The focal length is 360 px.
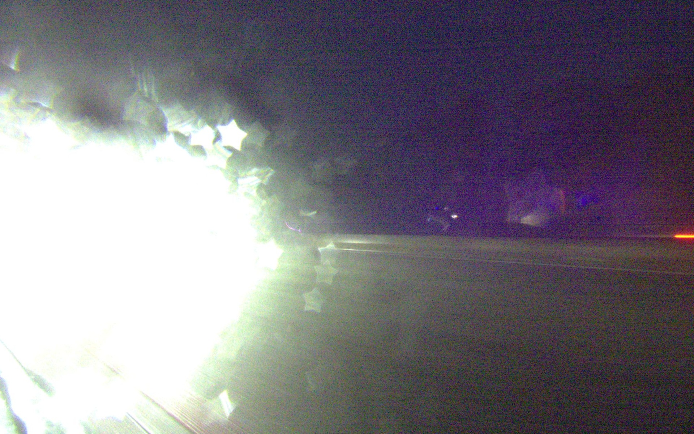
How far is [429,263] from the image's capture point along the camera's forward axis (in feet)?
40.0

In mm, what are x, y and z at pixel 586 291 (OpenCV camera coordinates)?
(4872, 1459, 7170)

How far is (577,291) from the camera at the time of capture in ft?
23.5

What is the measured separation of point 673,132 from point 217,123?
5071 cm

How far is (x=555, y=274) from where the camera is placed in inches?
365

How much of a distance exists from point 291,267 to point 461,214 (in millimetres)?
50933

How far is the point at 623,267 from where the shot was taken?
1049 centimetres

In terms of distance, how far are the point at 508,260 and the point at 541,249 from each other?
113 centimetres

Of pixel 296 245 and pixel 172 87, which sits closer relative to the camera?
pixel 172 87

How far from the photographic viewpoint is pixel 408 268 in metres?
11.0

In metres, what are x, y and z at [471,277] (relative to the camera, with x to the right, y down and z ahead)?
(3.21, 1.50, 8.93)

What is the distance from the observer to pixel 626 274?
10022mm

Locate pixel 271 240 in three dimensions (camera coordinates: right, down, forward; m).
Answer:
(-4.21, 1.47, 21.80)

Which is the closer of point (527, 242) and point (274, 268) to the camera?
point (274, 268)

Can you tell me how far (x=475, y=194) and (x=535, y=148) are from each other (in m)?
11.2

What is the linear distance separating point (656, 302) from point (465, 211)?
2280 inches

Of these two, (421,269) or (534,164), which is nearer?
(421,269)

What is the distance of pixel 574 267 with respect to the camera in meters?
11.2

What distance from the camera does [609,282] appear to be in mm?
8175

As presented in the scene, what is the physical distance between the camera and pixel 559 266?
1119 cm

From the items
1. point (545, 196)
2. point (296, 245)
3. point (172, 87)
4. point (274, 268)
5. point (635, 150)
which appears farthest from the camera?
point (545, 196)

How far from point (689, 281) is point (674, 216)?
41384mm

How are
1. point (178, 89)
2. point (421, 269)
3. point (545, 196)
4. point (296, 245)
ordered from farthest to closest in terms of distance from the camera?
1. point (545, 196)
2. point (296, 245)
3. point (421, 269)
4. point (178, 89)
